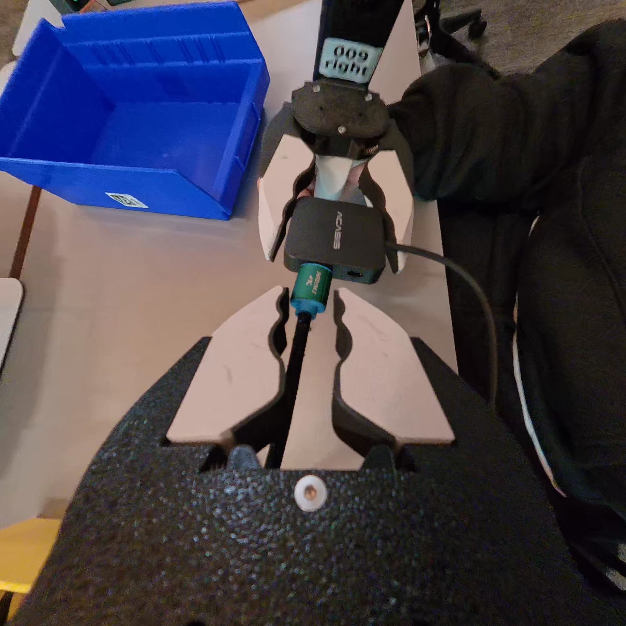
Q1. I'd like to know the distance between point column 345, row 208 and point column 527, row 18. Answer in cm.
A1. The Euclidean distance from point column 345, row 208 to point column 527, row 18 measures 184.4 cm.

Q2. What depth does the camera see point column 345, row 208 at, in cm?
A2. From where the picture was taken, point column 345, row 208 is about 17.9 cm away.

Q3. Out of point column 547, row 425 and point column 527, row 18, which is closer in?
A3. Checking point column 547, row 425 against point column 527, row 18, the one with less depth is point column 547, row 425.

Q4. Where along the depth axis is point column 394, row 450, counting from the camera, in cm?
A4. Along the camera's viewing axis, point column 394, row 450 is 6.3 cm out.

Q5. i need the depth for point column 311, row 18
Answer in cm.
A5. From where the picture was taken, point column 311, row 18 is about 39.8 cm away.

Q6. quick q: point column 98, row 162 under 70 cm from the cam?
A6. yes

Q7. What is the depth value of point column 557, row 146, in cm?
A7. Point column 557, row 146 sits 25.8 cm from the camera.

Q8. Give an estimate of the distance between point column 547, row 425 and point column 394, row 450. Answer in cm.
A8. Point column 547, row 425 and point column 394, row 450 are 30.0 cm apart.

